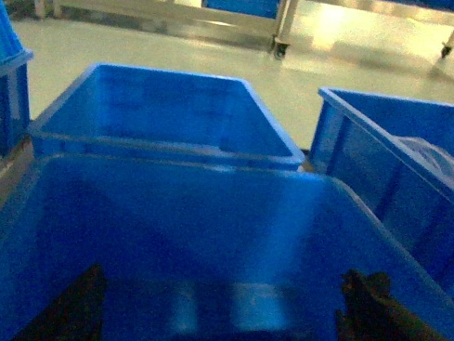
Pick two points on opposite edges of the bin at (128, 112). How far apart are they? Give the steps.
Physical size ≈ 32.0 cm
Edge pixels: (48, 108), (276, 121)
Size in the image = √((276 - 48)² + (121 - 108)²) = 228 px
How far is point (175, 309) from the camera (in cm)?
43.0
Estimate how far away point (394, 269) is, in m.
0.307
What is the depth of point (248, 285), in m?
0.471
